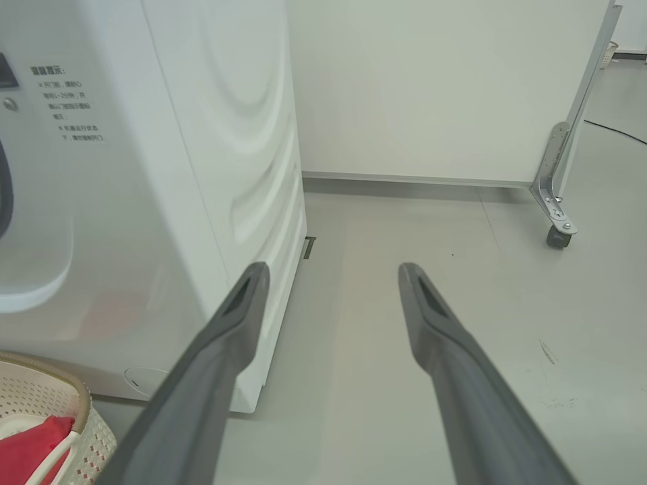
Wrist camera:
### I want the one farther from the camera, the point at (360, 280) or the point at (627, 125).
point at (627, 125)

### I want the one farther from the camera, the point at (562, 169) or the point at (484, 19).
point at (562, 169)

### I want the one farther from the camera, the point at (631, 329) or the point at (25, 144).
point at (631, 329)

### From this vantage point, how far off is the point at (78, 79) (meters)? Just the number.
0.190

### How far is the point at (78, 79) located from the point at (484, 19) (meters)? Just the number.
0.735

### How far does the point at (562, 169) sit from the point at (627, 125) (meters)? Just the number.
0.899

